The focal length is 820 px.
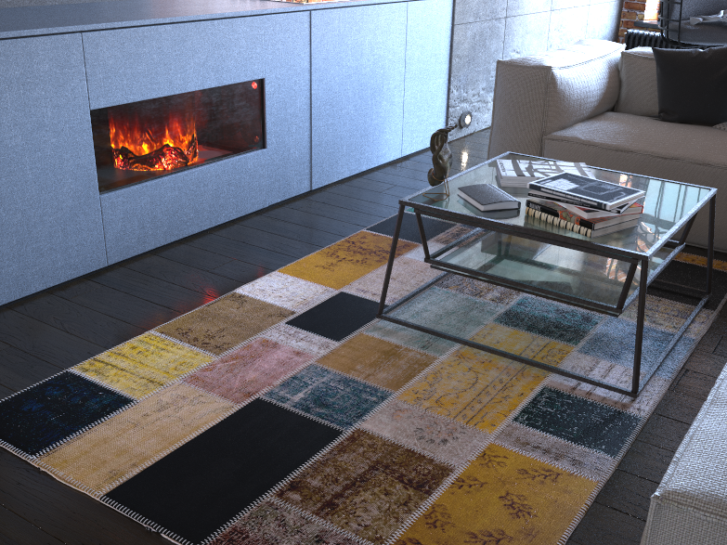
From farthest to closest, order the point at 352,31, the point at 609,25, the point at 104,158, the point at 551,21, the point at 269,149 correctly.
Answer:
the point at 609,25 > the point at 551,21 > the point at 352,31 > the point at 269,149 > the point at 104,158

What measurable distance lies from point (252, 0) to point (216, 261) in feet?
4.35

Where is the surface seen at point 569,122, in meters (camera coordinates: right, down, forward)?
(0.91, -0.67, 3.63)

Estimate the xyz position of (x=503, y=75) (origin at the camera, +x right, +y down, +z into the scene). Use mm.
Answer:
(609, -854, 3572)

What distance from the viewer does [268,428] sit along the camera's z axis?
205 centimetres

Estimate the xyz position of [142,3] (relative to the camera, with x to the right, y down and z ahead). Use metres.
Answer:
(-0.90, -1.10, 3.43)

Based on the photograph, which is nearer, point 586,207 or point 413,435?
point 413,435

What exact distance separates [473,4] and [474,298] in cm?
256

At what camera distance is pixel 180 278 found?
2.93 metres

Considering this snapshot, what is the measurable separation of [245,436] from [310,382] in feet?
0.98

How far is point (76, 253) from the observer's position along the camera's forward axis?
113 inches

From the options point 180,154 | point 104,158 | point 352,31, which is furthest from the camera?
point 352,31

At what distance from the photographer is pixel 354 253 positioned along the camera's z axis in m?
3.16

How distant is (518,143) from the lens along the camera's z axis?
3.62 metres

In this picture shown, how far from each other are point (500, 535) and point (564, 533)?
14 centimetres

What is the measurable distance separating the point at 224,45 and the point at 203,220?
69 cm

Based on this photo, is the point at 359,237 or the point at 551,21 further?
the point at 551,21

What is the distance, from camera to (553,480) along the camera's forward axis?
6.13ft

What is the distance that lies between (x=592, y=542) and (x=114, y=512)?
1011 millimetres

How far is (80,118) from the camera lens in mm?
2747

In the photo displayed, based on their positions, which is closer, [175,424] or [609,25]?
[175,424]

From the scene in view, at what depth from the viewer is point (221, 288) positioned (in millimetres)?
2858

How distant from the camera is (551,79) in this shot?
137 inches
